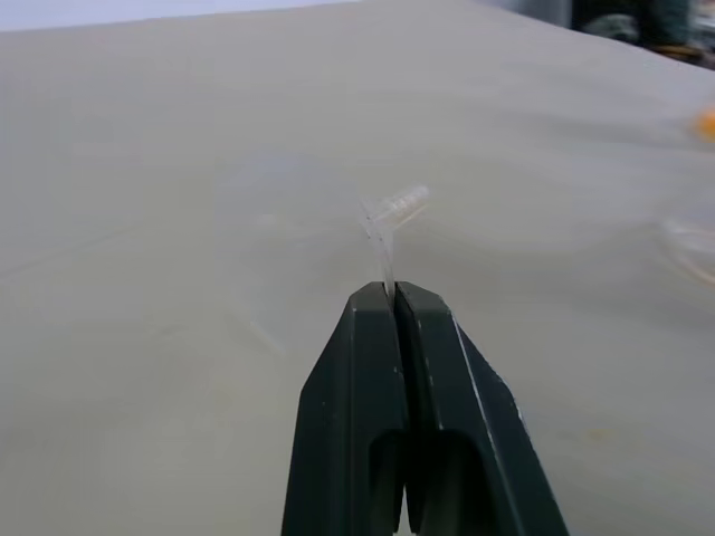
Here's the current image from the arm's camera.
Prompt: What's the camera's distance to the surface at (480, 396)?
Options: 132 mm | 63 mm | 277 mm | 582 mm
Response: 63 mm

Prompt: What's the camera's distance to the surface at (358, 293)?
Options: 235 mm | 85 mm | 141 mm
Response: 85 mm

Prompt: What's the camera's distance to the surface at (361, 304)?
Options: 48 mm | 80 mm
Response: 80 mm

